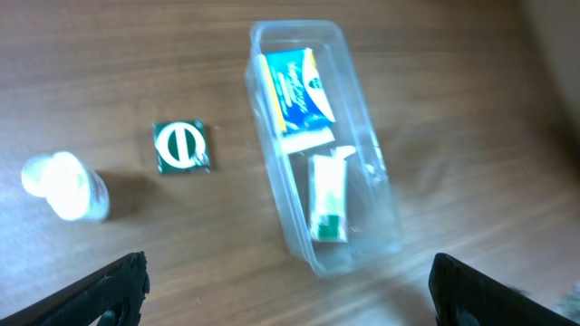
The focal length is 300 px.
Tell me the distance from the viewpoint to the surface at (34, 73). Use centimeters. 36.0 cm
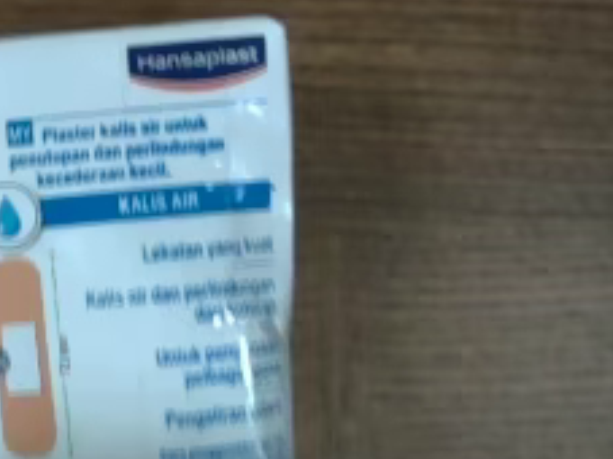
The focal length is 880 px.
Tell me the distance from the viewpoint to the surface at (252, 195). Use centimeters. 10.8 cm
